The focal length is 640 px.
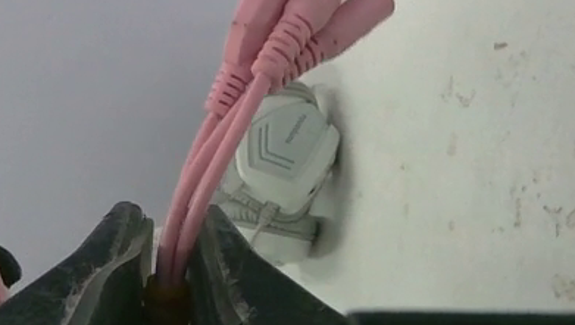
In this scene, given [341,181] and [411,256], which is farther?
[341,181]

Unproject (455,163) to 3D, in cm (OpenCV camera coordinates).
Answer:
(10.0, 0.0, 41.4)

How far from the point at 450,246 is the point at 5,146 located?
1.688ft

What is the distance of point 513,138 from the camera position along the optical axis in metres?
0.36

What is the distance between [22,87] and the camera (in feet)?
2.29

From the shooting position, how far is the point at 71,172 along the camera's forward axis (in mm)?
721

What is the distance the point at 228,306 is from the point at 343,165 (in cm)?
50.1

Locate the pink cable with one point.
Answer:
(206, 156)

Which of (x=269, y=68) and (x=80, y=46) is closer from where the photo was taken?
(x=269, y=68)

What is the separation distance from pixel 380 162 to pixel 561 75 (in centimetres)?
19.6

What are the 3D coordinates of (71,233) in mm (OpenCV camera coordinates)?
(-255, 84, 726)

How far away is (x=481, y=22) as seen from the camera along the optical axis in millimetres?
401

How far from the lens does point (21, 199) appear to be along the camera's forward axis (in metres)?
0.71

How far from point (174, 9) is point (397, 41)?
0.33 meters

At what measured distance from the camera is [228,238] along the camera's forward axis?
0.382 ft

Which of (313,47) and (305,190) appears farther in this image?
(305,190)

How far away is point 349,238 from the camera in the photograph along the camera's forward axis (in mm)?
554

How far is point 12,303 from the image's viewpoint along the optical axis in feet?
0.27
